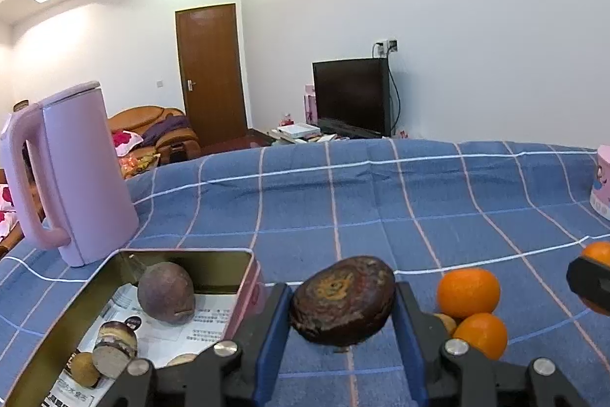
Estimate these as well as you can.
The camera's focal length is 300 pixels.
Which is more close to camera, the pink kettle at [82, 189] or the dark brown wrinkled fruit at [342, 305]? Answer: The dark brown wrinkled fruit
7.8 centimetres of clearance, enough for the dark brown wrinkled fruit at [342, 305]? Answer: Yes
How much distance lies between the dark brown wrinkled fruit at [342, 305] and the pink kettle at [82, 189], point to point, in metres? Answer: 0.351 metres
